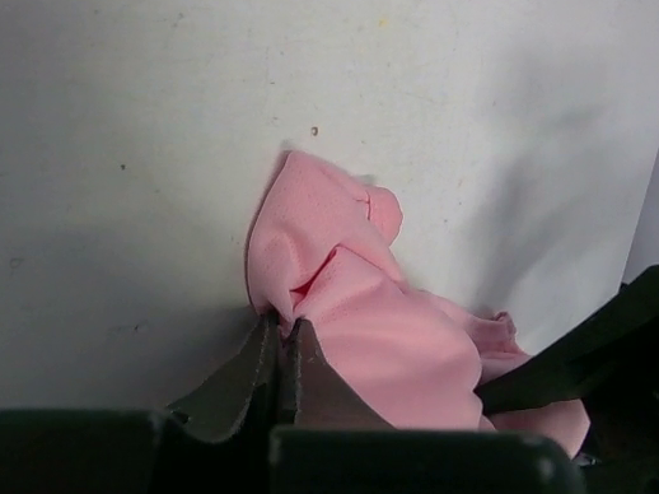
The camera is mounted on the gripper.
What's the camera depth reading for the cloth at pixel x=374, y=330?
a: 21 mm
b: 170 mm
c: 85 mm
d: 42 mm
Answer:
b
What's the camera depth reading for point x=265, y=282?
a: 267 mm
b: 144 mm
c: 497 mm
d: 77 mm
Answer:
b
What's the camera depth reading for point x=575, y=382?
a: 91 mm
b: 145 mm
c: 233 mm
d: 57 mm
Answer:
c
